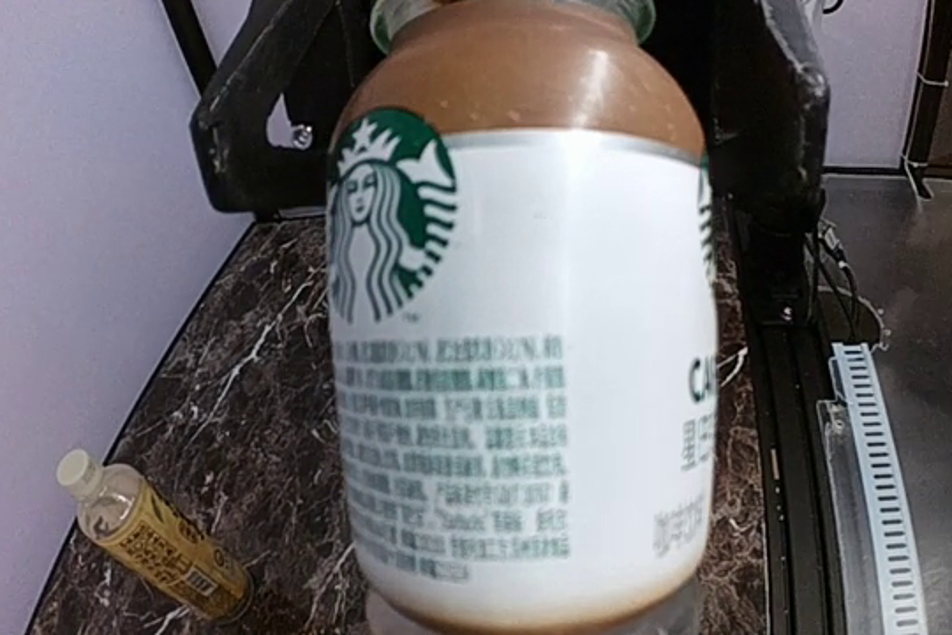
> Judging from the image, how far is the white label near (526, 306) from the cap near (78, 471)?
About 39.8 cm, straight-line.
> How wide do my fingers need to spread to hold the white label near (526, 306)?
My estimate is 4.1 cm.
